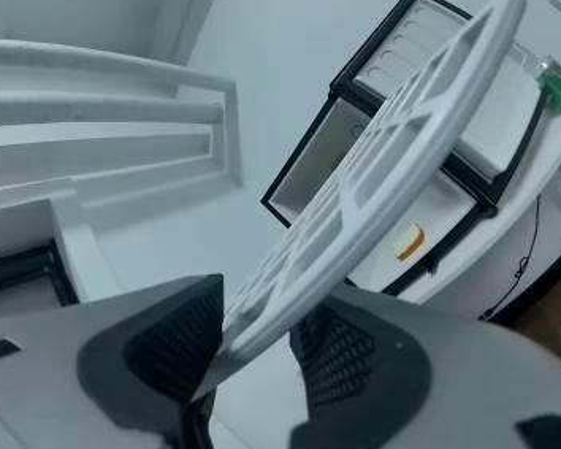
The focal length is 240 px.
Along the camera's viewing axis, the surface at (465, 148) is 444 mm out.
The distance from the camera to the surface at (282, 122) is 1176 mm.
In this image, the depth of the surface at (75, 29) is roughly 900 mm.
